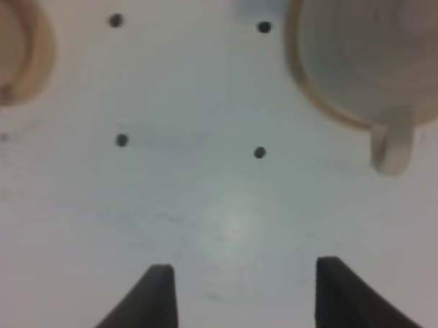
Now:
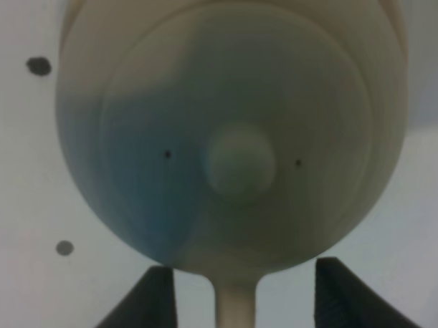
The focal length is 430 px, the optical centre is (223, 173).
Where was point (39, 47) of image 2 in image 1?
[267, 15]
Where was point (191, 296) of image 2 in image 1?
[347, 195]
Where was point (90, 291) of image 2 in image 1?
[275, 188]
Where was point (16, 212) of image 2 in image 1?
[235, 126]
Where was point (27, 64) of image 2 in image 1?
[258, 26]
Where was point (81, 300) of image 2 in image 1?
[267, 195]
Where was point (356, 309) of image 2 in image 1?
on the gripper
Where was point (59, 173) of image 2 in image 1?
[266, 98]
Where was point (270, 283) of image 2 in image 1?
[409, 188]
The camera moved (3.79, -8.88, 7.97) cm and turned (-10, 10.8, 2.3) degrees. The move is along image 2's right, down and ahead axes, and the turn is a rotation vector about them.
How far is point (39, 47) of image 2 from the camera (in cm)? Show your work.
In image 1: (267, 15)
Lens distortion: small
Without the rotation = (267, 15) rotated by (10, -10.8, -2.3) degrees = (177, -77)
Disparity in x = 177 − 39 = 138 px
Pixels from centre = 177 − 223 = -46 px
Depth = (focal length × move right − pixels from centre × move ahead) / disparity = (430 × 3.79 − (-46) × 7.97) / 138 = (1629.7 − (-366.62)) / 138 = 1996.32 / 138 = 14.5 cm
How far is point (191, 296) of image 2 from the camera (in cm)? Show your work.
In image 1: (347, 195)
Lens distortion: small
Without the rotation = (347, 195) rotated by (10, -10.8, -2.3) degrees = (262, 117)
Disparity in y = 117 − 296 = -179 px
Pixels from centre = 117 − 173 = -56 px
Depth = (focal length × move down − pixels from centre × move ahead) / disparity = (430 × (-8.88) − (-56) × 7.97) / (-179) = (-3818.4 − (-446.32)) / (-179) = -3372.08 / (-179) = 18.8 cm
